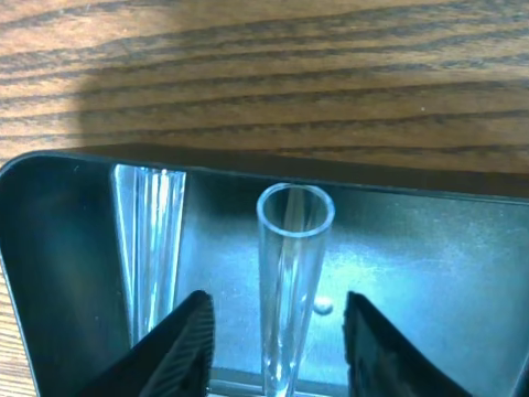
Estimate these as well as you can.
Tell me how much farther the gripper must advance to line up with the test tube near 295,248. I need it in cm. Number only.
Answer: 3.5
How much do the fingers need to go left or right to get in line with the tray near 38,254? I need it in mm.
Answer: 75 left
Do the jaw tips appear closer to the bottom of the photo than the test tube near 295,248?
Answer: yes
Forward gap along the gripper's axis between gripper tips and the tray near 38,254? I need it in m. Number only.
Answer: 0.012
